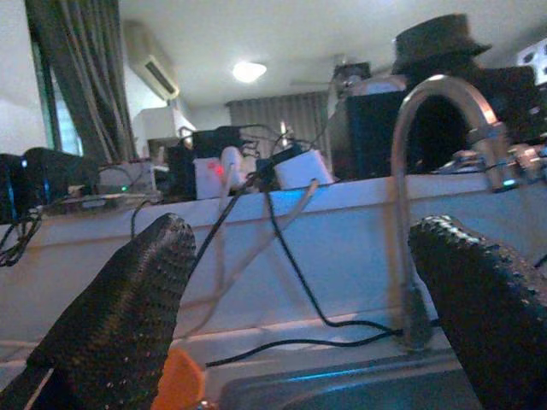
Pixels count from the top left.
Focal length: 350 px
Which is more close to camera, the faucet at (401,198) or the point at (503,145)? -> the point at (503,145)
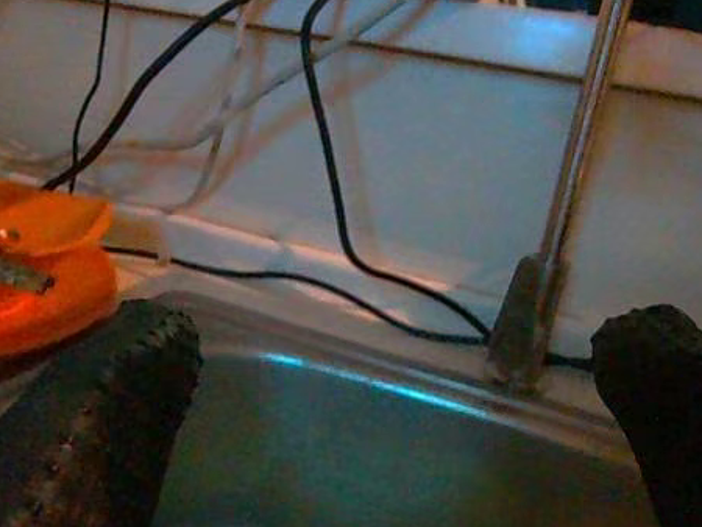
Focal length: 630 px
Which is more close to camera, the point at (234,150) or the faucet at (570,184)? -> the faucet at (570,184)
